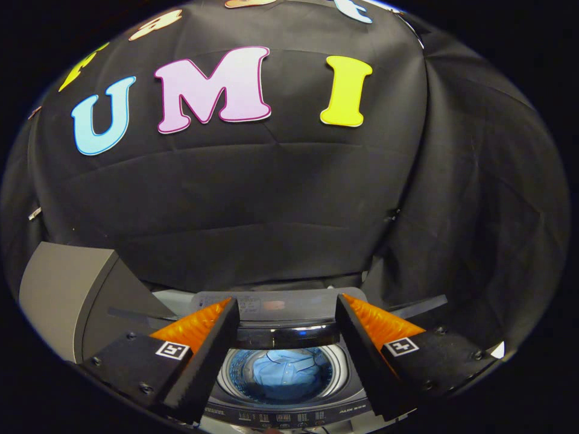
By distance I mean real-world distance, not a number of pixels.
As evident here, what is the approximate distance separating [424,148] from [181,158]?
2.839 ft

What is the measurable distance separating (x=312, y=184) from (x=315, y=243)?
1.014ft

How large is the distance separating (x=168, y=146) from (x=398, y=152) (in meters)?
0.807

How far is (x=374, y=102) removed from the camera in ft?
1.682

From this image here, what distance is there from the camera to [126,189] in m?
0.541

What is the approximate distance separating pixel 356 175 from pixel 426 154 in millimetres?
311

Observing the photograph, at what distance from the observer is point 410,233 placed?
730 millimetres

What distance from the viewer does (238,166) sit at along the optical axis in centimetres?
59.5

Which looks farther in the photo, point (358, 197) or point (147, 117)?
point (358, 197)

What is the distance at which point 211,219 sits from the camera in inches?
26.91

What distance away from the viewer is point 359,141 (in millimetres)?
600

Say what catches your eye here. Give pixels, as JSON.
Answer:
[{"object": "washing machine", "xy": [283, 410]}]

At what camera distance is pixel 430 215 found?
62.3 centimetres

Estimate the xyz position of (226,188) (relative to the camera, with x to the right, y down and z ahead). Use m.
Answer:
(-0.209, -0.111, 0.630)

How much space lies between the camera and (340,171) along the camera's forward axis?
2.165 ft

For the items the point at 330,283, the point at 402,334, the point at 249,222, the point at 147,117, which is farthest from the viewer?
the point at 330,283

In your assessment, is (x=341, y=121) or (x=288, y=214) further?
(x=288, y=214)

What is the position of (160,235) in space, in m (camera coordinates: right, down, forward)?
(-0.520, 0.080, 0.675)
